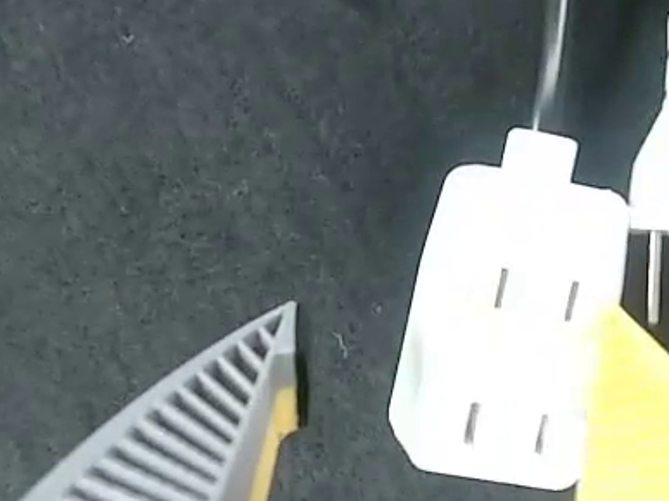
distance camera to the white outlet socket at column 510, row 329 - 11.7 cm.
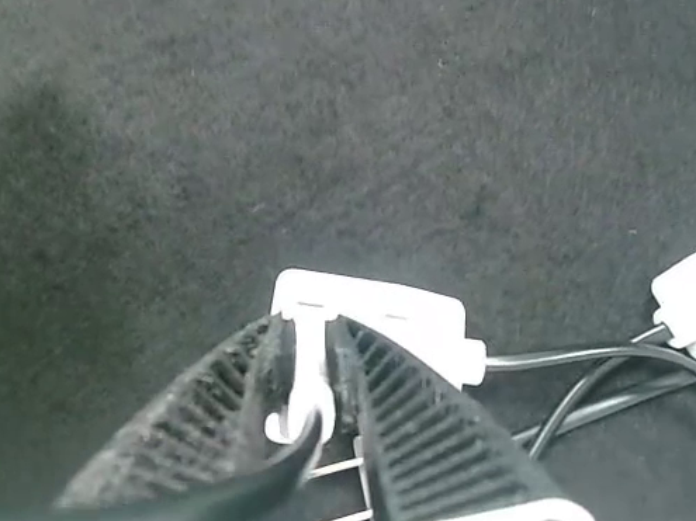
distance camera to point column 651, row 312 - 18.5 cm.
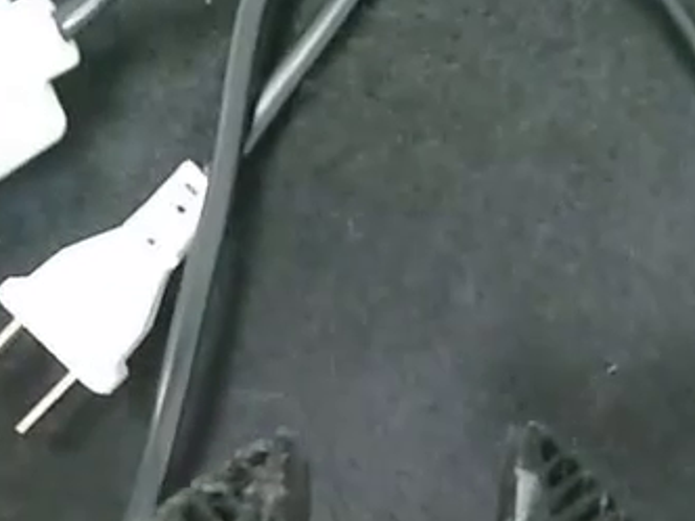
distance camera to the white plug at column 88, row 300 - 15.4 cm.
